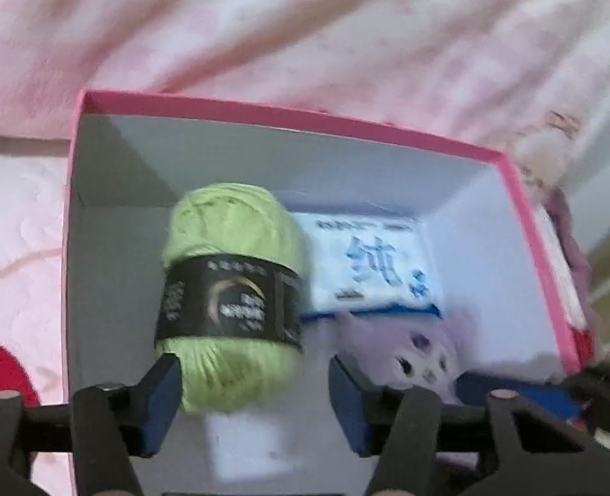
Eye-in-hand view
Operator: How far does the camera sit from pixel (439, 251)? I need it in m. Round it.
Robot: 0.38 metres
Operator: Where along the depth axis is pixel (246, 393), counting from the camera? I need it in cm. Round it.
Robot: 22 centimetres
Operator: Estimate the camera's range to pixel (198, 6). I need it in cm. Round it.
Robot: 23 centimetres
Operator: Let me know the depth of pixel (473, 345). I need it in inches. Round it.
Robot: 13 inches
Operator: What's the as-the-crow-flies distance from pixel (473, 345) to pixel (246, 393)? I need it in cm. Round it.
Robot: 19 centimetres
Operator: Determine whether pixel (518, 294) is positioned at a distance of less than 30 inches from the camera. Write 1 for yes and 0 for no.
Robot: 1
